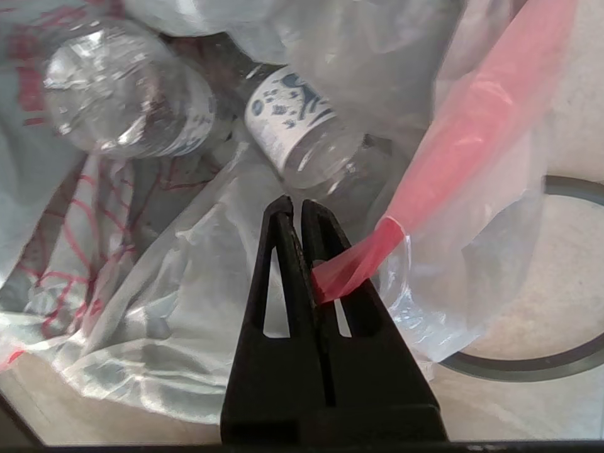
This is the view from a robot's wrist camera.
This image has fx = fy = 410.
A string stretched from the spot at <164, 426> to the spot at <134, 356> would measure 24.5 in.
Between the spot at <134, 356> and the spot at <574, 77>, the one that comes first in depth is the spot at <134, 356>.
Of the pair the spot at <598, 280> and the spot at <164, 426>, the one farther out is the spot at <164, 426>.
